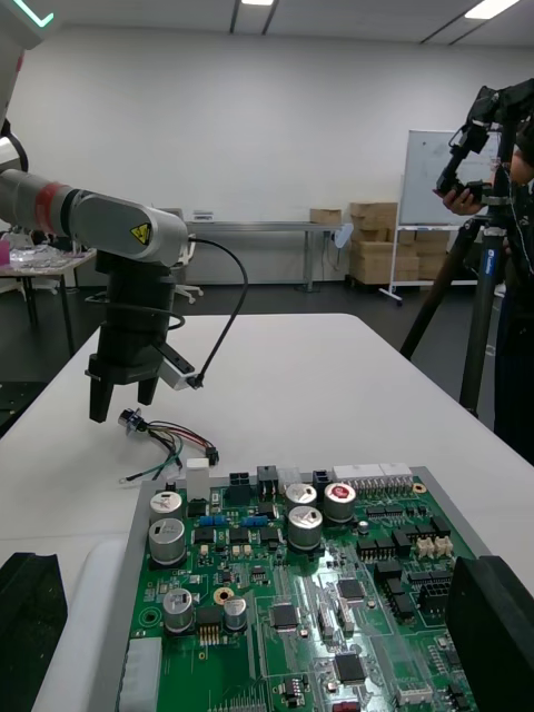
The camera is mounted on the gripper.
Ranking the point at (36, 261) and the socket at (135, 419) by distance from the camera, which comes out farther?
The point at (36, 261)

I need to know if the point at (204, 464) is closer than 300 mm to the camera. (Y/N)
Y

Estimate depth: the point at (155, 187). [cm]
494.5 cm

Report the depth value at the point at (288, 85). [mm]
4793 mm

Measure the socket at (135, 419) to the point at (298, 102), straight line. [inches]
204.3 in

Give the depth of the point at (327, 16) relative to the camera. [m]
4.291 m

